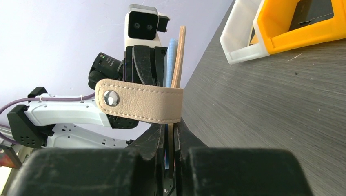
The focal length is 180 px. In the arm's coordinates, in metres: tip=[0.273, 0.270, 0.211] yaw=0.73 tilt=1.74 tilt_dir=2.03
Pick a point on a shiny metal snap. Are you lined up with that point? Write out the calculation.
Shiny metal snap: at (109, 98)
Where the gripper would land if lowered straight down: (311, 188)
Offset right in the image: about 0.019 m, after correcting for the viewing angle (in raw pixels, the point is left of the landing spot)
Offset up in the image: about -0.037 m, after correcting for the viewing angle (in raw pixels, the point is above the landing spot)
Image right, in the arm's axes = (cos(yaw), sin(yaw)) = (cos(0.73), sin(0.73)) = (0.745, 0.667)
Image up, in the arm's axes = (-sin(yaw), cos(yaw)) = (-0.667, 0.745)
Move = offset right * image right + offset up * image up = 0.019 * (0.745, 0.667) + (-0.037) * (-0.667, 0.745) = (0.039, -0.015) m
Target = tip + move = (0.273, 0.270) + (0.039, -0.015) = (0.312, 0.255) m
Length of the move = sqrt(0.039^2 + (-0.015)^2) = 0.042 m
Lined up (within 0.02 m)? 0.042 >= 0.02, so no
